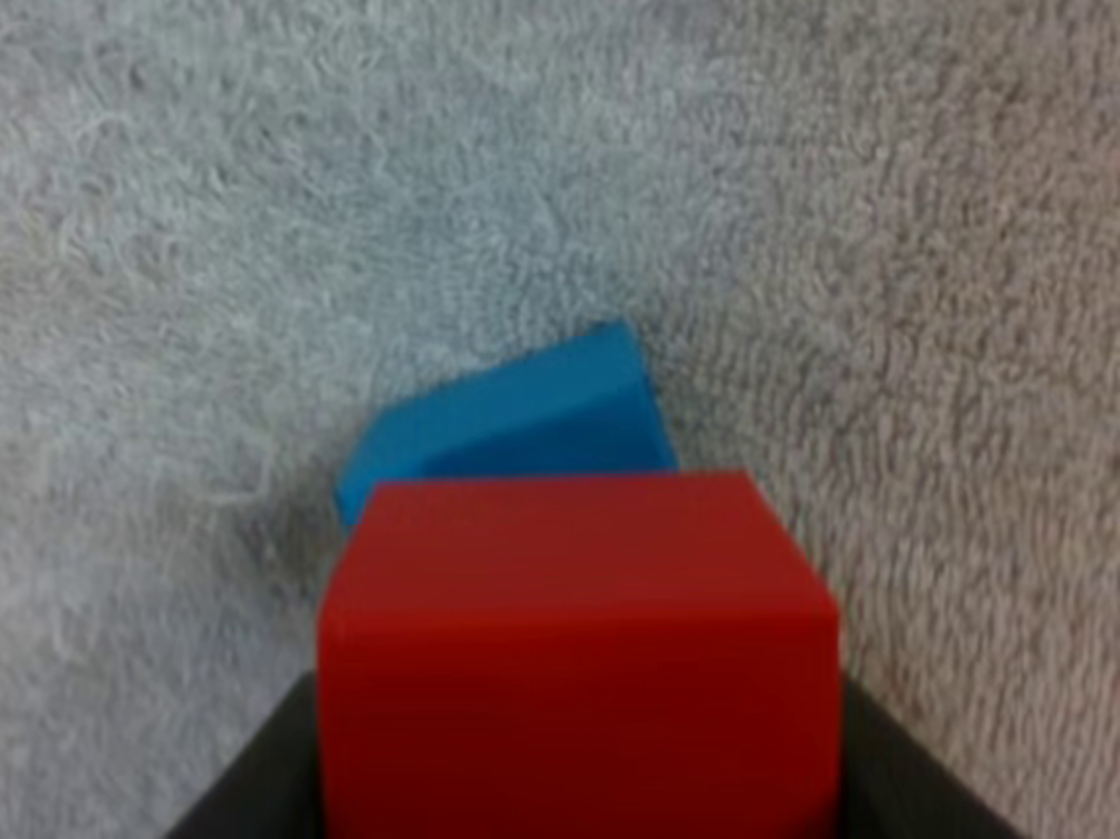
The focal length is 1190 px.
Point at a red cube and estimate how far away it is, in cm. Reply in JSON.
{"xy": [590, 657], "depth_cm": 8.5}
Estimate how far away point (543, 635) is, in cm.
8.5
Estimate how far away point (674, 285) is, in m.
0.170
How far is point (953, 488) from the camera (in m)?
0.179
